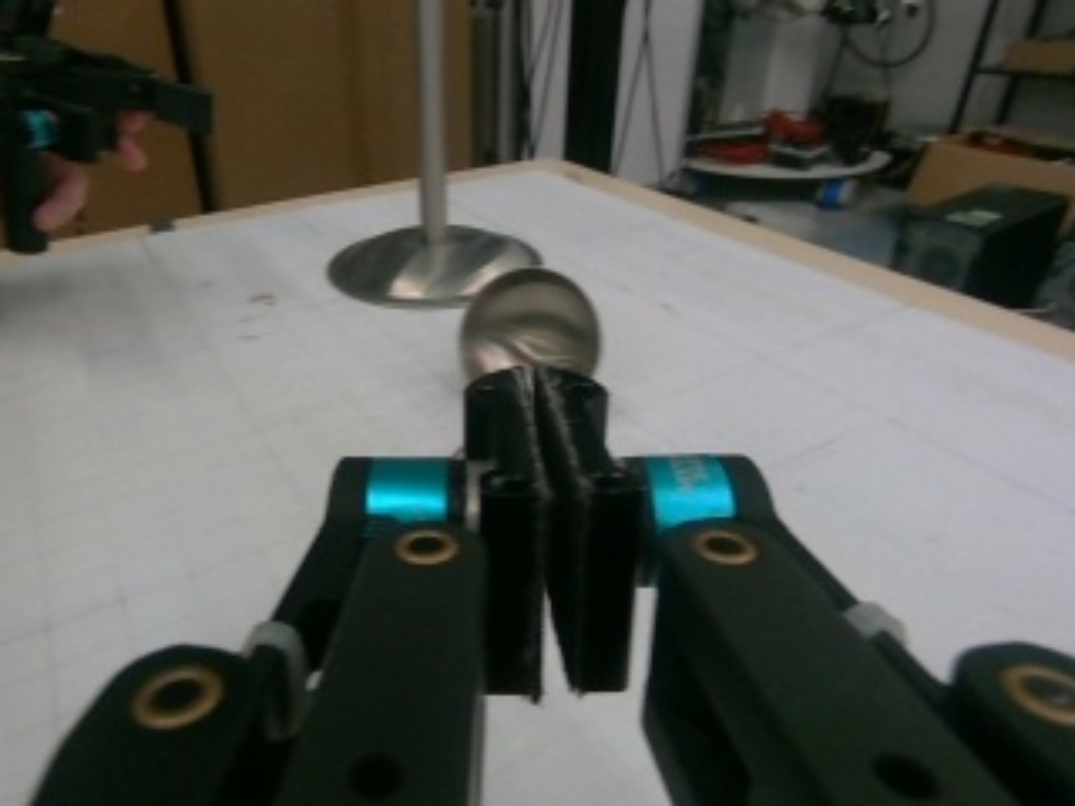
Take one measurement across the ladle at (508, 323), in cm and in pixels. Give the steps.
Actual span ~ 6.1 cm
Edges: (460, 325), (595, 321)
Span in pixels = sqrt((595 - 460)**2 + (325 - 321)**2) = 135 px
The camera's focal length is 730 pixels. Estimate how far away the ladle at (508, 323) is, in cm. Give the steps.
Distance from the camera = focal length * actual span / span in pixels = 730 * 6.1 / 135 = 33.0 cm
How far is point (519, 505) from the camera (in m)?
0.07
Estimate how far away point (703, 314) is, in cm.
42.8
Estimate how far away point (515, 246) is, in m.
0.51
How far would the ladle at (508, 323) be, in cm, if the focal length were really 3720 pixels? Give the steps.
Distance from the camera = focal length * actual span / span in pixels = 3720 * 6.1 / 135 = 168.1 cm
